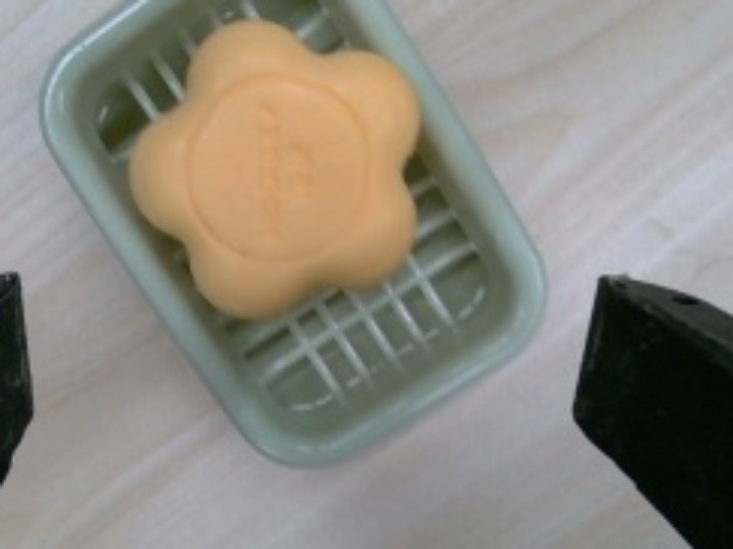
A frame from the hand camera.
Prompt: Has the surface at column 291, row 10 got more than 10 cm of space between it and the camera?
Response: yep

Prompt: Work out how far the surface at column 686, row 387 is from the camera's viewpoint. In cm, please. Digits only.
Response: 8.7

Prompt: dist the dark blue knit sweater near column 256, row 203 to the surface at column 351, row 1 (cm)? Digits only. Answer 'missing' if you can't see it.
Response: missing

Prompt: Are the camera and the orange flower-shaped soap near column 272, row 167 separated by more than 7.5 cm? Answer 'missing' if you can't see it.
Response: yep

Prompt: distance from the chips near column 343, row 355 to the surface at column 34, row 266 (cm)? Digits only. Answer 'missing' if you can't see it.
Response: missing

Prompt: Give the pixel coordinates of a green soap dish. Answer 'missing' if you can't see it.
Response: column 502, row 242

